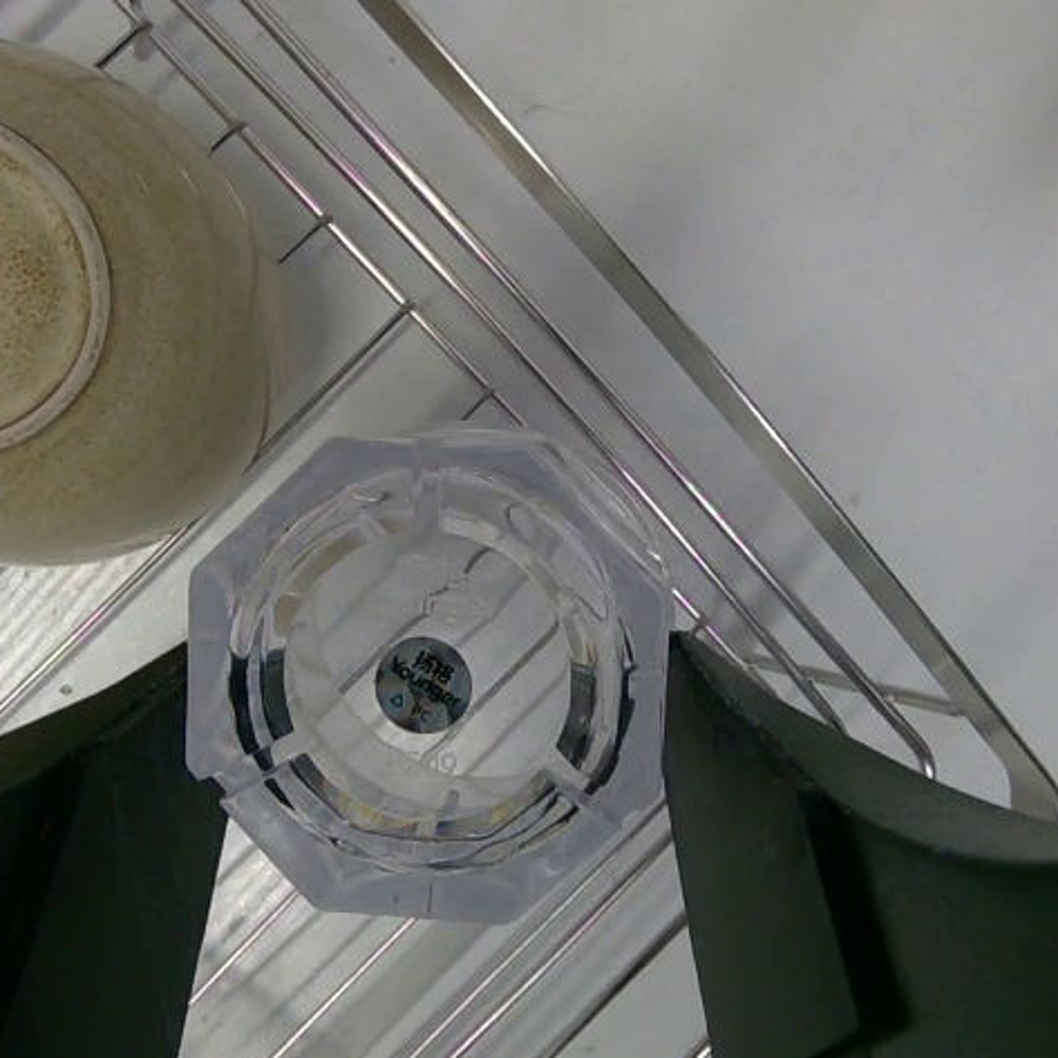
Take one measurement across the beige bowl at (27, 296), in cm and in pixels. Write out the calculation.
Real size ≈ 9.8 cm
Edge pixels: (29, 50), (29, 560)
Size in the image = 560 − 50 = 510 px
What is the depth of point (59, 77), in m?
0.164
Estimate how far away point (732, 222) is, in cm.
26.3
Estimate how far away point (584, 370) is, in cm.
26.0
